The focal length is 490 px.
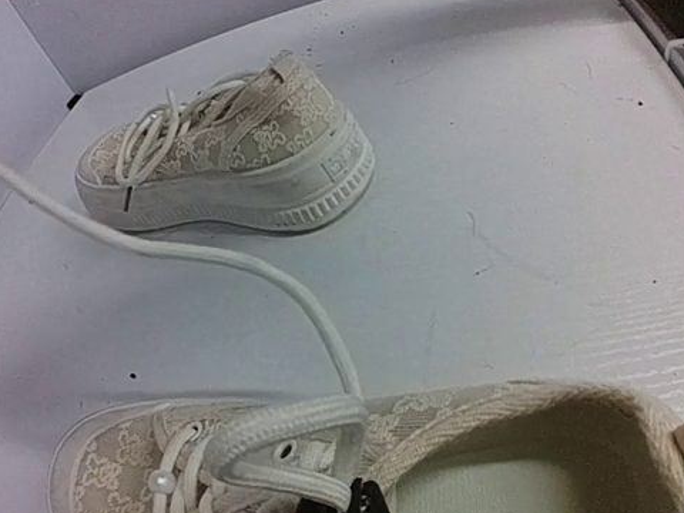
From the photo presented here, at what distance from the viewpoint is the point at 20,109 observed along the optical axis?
59.0 centimetres

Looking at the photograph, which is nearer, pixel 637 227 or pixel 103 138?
pixel 637 227

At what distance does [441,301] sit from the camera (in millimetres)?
216

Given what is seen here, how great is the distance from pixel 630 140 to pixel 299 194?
18.7 cm

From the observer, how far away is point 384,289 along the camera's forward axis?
0.231 metres

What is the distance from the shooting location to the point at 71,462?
16.4cm

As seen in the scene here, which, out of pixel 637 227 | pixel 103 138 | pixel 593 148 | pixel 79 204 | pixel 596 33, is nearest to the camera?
pixel 637 227

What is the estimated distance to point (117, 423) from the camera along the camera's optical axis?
0.564 ft

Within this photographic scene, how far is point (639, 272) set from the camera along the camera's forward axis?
0.611 feet

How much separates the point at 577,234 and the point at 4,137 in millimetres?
708

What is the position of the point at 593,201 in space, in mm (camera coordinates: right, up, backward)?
(125, 27, -218)

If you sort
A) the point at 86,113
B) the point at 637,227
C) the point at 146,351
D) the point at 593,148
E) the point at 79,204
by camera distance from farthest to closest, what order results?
1. the point at 86,113
2. the point at 79,204
3. the point at 146,351
4. the point at 593,148
5. the point at 637,227

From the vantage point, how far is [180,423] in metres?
0.162

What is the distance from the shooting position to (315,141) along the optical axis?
244 mm

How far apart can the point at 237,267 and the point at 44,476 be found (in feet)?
0.574

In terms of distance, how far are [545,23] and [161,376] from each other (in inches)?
14.59

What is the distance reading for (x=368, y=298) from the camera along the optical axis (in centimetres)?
23.1

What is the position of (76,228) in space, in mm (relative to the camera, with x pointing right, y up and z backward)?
(-232, 24, -380)

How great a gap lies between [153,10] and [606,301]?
0.647m

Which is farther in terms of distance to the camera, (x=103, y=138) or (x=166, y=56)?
(x=166, y=56)

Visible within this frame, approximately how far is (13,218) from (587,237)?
1.832 ft

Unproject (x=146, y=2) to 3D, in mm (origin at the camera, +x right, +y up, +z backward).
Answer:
(-269, 346, -565)

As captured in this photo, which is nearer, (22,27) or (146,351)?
(146,351)
